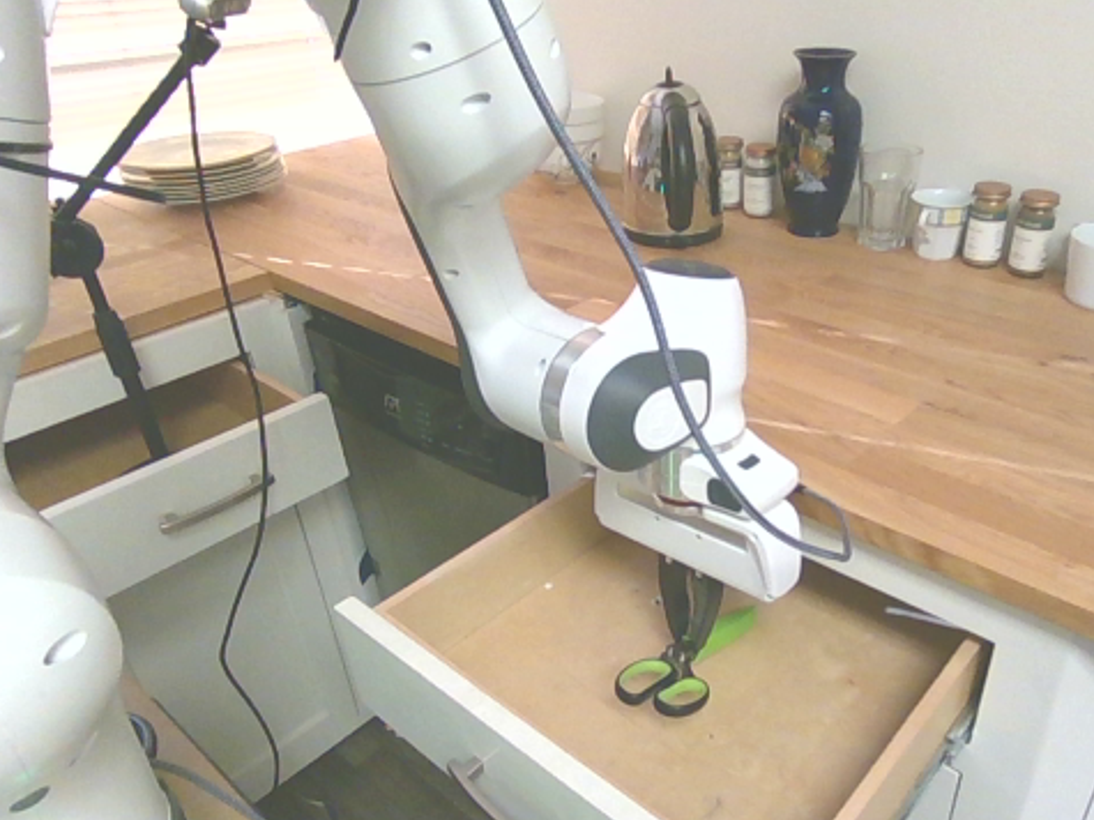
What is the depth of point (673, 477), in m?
0.680
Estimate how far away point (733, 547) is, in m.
0.698
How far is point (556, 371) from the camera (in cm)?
59.3
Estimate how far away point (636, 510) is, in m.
0.762
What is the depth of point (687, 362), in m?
0.599
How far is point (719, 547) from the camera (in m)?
0.708
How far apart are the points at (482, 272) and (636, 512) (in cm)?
26.0
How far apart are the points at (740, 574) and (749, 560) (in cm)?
1.9
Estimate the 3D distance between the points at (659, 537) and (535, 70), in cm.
41.7
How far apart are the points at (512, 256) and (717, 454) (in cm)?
21.0
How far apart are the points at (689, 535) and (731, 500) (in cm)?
8.0
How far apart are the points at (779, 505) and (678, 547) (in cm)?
10.5
